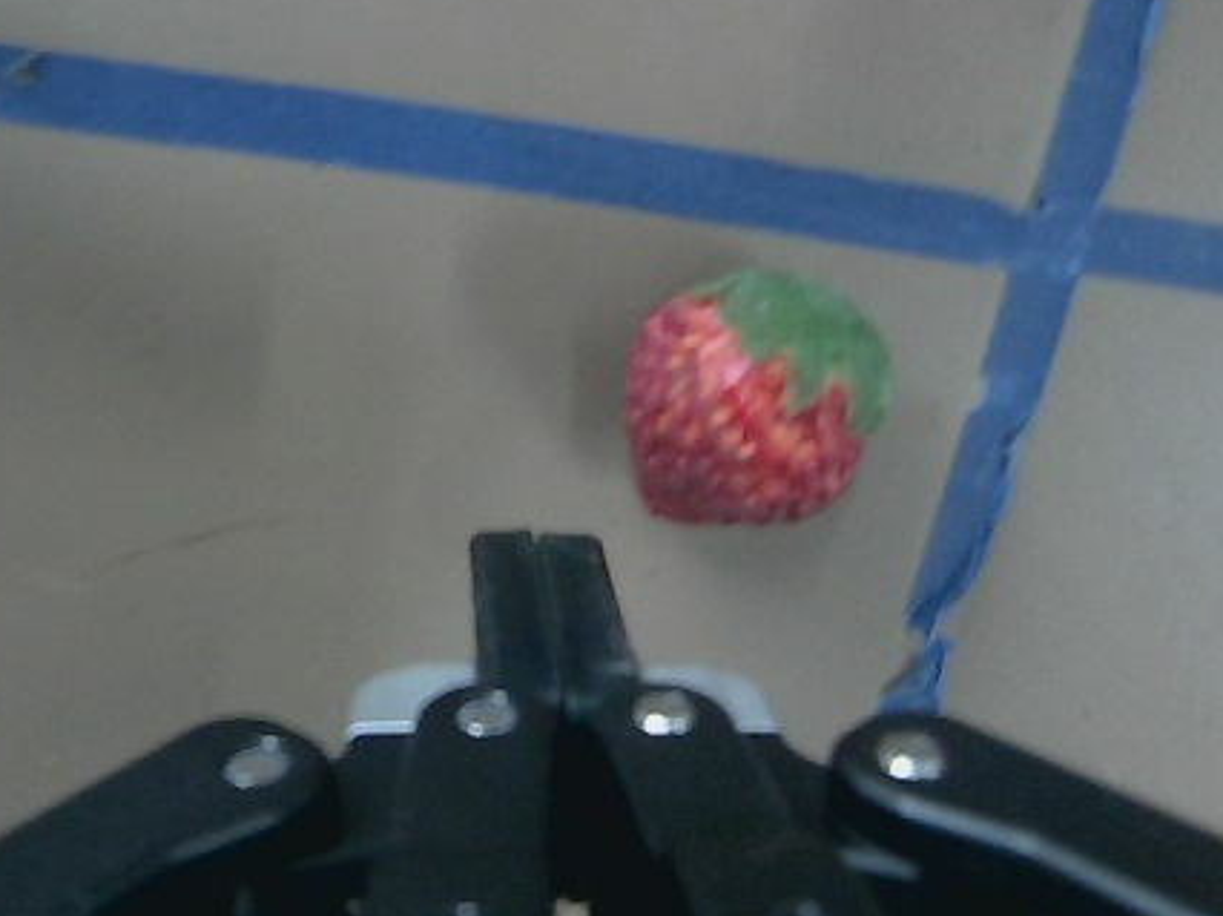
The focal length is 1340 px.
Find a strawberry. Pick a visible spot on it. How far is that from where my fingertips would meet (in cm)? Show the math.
Where the fingertips would meet: pixel (538, 624), depth ≈ 15.9 cm
Strawberry: pixel (759, 374), depth ≈ 16.5 cm
Ahead = object depth − fingertip depth = 16.5 − 15.9 = 0.6 cm
Right of the fingertips ≈ 2.8 cm
Down from the fingertips ≈ -2.9 cm
Straight-line distance = √(ahead² + right² + down²) = √(0.6² + 2.8² + (-2.9)²) = 4.1 cm
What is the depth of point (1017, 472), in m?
0.194
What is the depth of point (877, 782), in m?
0.103
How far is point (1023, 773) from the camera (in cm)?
10.5
